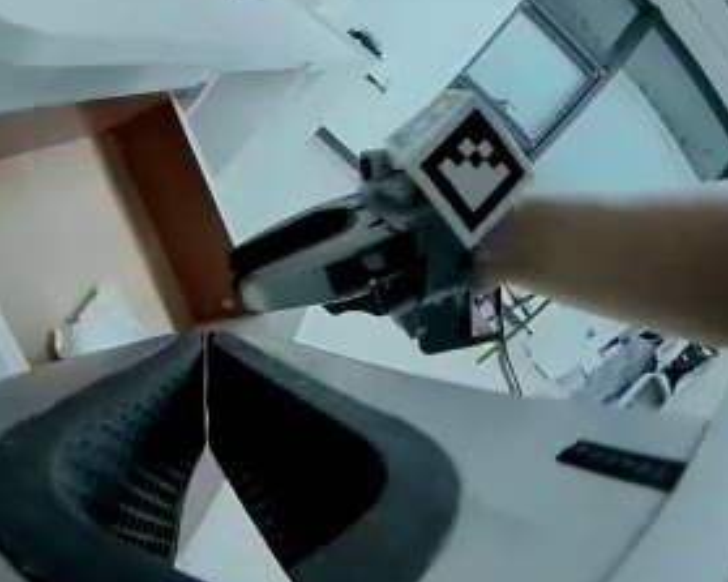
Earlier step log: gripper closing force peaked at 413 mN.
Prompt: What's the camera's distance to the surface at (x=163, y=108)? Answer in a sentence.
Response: The surface at (x=163, y=108) sits about 370 mm away.

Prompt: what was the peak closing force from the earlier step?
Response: 413 mN

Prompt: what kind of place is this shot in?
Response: It looks like a bright indoor room with pale surfaces and framed glass-like panels.

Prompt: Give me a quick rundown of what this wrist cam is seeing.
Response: The camera's own dark, ribbed gripper fingers fill the bottom of the frame, with an open wooden box or drawer at the left holding something white. A second gripper with a black-and-white square marker on it reaches in from the right, with an arm behind it. The background is a bright, pale room with framed window-like panels at the top right.

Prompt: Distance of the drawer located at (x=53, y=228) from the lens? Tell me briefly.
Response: About 301 mm.

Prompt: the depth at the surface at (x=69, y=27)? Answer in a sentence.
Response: The surface at (x=69, y=27) sits about 71 mm away.

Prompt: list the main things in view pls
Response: Dark ribbed gripper fingers, a second gripper with a square marker, an arm, an open wooden box or drawer with a white item in it, and window-like panels.

